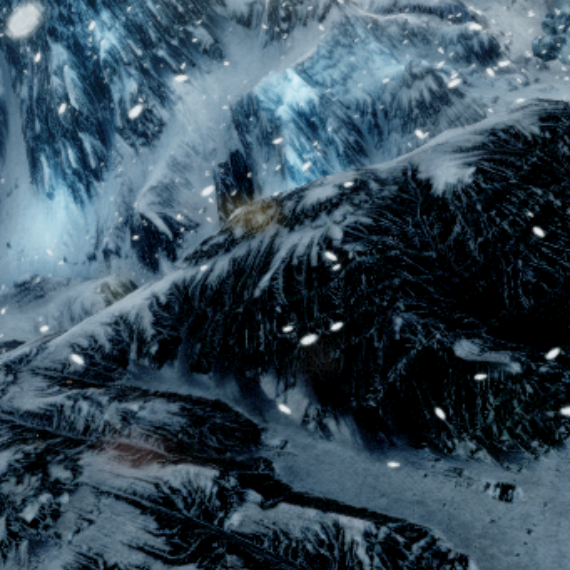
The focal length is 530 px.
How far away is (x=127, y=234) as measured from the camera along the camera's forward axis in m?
19.5

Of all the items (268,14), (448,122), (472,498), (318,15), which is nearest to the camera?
(472,498)

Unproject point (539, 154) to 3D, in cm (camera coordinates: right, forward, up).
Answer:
(239, 574, 123)

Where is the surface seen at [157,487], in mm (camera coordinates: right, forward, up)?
(-1033, 4108, -1637)

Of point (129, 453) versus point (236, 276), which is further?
point (236, 276)

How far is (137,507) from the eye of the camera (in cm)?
395

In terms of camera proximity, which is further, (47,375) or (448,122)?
(448,122)

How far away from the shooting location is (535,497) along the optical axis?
3.76 meters

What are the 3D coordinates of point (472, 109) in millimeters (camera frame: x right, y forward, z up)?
(3998, 12964, 3832)

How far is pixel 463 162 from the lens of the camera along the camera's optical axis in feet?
18.8

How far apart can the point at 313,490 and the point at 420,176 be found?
349 centimetres

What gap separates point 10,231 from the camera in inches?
949

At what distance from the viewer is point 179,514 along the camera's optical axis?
3843 millimetres

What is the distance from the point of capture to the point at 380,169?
644 cm

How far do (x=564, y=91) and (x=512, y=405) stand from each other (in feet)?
38.7

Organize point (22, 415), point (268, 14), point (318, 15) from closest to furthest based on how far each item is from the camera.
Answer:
1. point (22, 415)
2. point (318, 15)
3. point (268, 14)

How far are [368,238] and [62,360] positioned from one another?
157 inches

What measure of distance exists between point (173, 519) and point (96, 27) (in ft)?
74.1

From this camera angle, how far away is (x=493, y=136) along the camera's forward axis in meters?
6.05

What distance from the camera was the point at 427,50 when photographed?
15536 mm

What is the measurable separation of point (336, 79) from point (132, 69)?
1039 cm

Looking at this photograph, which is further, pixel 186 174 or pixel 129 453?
pixel 186 174

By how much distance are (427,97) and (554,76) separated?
5514 mm
